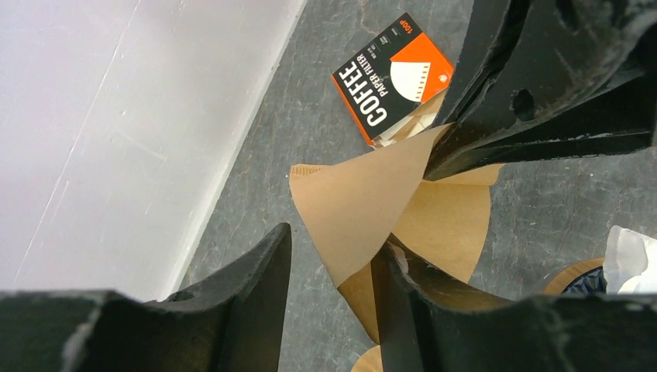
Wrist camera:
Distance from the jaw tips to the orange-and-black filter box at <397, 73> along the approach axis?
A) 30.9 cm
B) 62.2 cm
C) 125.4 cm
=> A)
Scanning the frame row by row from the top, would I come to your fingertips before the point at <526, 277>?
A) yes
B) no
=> A)
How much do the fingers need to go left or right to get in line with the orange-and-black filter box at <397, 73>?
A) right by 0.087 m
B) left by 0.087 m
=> A)
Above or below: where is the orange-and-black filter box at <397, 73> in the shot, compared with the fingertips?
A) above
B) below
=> A)
